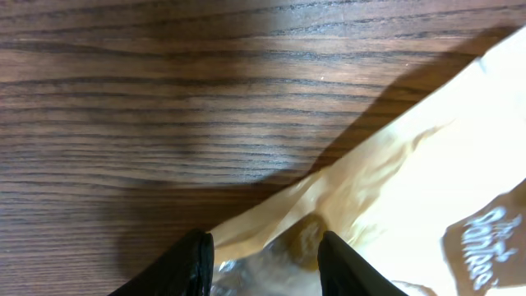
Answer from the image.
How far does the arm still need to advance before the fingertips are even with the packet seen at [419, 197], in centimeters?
2.9 centimeters
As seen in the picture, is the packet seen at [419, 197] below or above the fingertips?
above
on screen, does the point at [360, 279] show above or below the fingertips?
below
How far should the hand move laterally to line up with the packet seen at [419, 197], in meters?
right 0.072 meters
